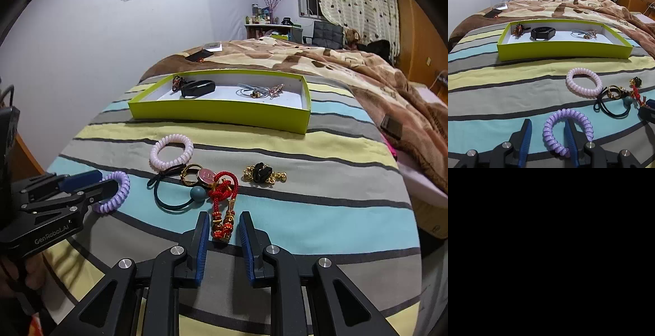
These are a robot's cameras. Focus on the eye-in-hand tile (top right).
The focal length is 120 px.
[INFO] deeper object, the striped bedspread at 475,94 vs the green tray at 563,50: The green tray
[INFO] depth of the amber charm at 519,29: 10.6 inches
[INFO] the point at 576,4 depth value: 42.4 inches
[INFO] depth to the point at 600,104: 5.7 inches
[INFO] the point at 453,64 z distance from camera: 7.8 inches
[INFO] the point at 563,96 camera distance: 6.0 inches
